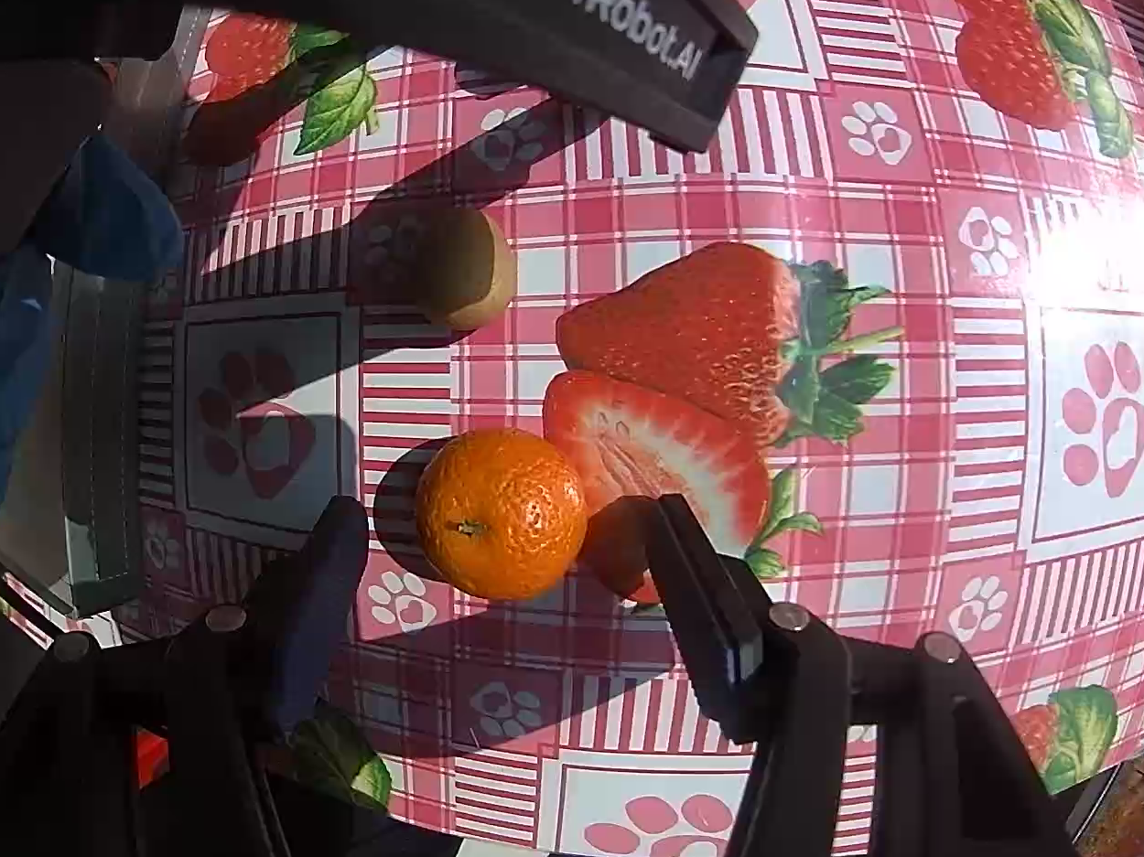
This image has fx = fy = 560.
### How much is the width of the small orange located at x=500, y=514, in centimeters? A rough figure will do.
~4 centimeters

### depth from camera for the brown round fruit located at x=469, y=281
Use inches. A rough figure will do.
~5 inches

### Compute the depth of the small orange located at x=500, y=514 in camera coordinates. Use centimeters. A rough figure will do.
~11 centimeters

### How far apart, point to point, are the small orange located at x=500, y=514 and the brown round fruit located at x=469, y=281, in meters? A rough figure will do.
~0.05 meters

